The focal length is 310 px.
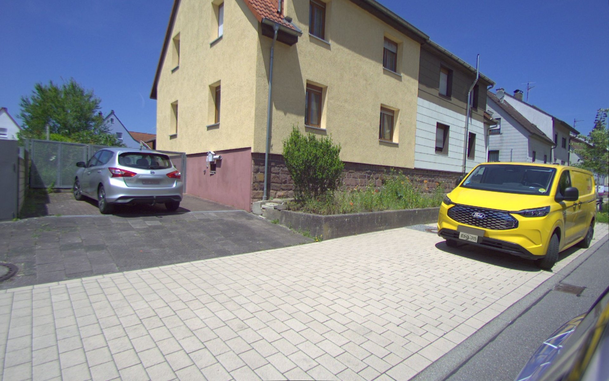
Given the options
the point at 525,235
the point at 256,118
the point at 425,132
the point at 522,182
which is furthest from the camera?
the point at 425,132

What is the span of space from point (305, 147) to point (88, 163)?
6042 millimetres

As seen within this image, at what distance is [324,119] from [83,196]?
766 cm

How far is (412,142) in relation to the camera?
560 inches

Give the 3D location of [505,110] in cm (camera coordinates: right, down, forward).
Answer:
(1810, -648, 2779)

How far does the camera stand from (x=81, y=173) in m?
8.88

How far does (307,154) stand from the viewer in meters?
7.72

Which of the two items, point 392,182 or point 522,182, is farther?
point 392,182

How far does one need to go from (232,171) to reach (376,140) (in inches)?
235

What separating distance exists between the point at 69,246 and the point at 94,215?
6.12 ft

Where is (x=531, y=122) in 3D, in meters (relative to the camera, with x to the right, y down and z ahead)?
(22.33, -5.95, 30.40)

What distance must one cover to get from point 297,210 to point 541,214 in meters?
4.96

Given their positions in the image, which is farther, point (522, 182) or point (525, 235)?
point (522, 182)

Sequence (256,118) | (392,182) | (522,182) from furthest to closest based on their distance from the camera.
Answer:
1. (392,182)
2. (256,118)
3. (522,182)

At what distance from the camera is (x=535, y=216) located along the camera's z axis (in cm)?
541

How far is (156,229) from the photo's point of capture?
654 centimetres

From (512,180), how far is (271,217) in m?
5.77

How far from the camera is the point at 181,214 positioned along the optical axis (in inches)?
309

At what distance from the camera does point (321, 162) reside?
8020mm

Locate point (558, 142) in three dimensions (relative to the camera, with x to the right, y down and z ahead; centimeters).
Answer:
(2539, -425, 3097)

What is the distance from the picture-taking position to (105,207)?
7082 mm

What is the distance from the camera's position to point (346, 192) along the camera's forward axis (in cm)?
980
